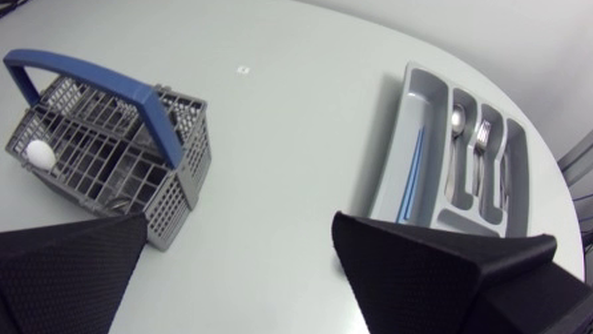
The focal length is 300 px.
- Quick one: depth of the organizer @ (414, 127)?
- 486 mm
- need distance the basket @ (178, 190) to pixel (48, 52)
- 189 mm
- Depth estimate for pixel (345, 168), please.
- 428 mm
- How far is the organizer @ (414, 127) to pixel (491, 91)?
- 292 mm
